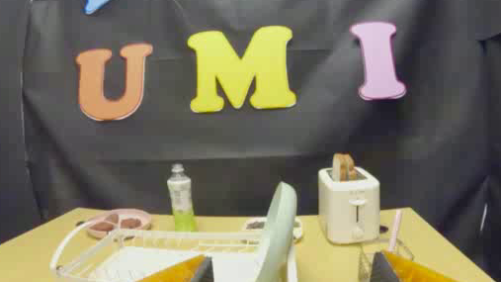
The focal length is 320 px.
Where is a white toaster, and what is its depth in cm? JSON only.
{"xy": [350, 207], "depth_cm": 67.5}
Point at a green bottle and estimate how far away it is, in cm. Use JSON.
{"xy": [181, 197], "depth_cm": 75.0}
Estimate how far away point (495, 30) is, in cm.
86.7
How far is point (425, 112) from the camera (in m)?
1.01
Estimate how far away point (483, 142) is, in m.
1.00
